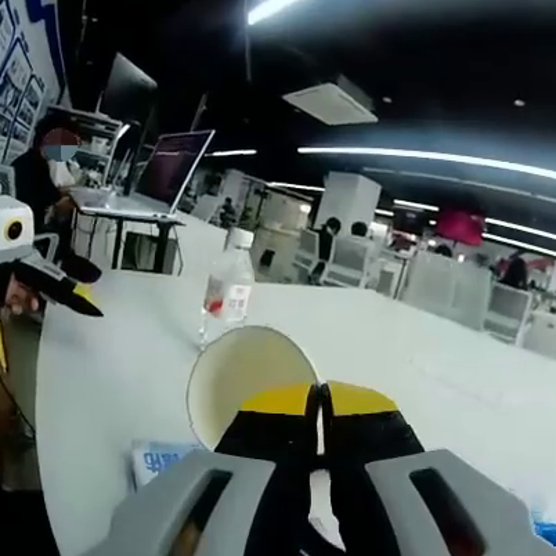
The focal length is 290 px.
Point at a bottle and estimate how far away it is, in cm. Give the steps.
Location: (230, 281)
Edges: (208, 285), (250, 295)
Size in the image = sqrt((250 - 208)**2 + (295 - 285)**2) = 43 px
Real size ~ 5.7 cm
Depth = focal length * real size / size in the image = 290 * 5.7 / 43 = 38.4 cm
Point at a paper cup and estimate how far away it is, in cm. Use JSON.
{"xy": [249, 361], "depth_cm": 13.9}
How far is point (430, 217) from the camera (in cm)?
379.0
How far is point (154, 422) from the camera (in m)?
0.209
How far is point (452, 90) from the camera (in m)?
2.578
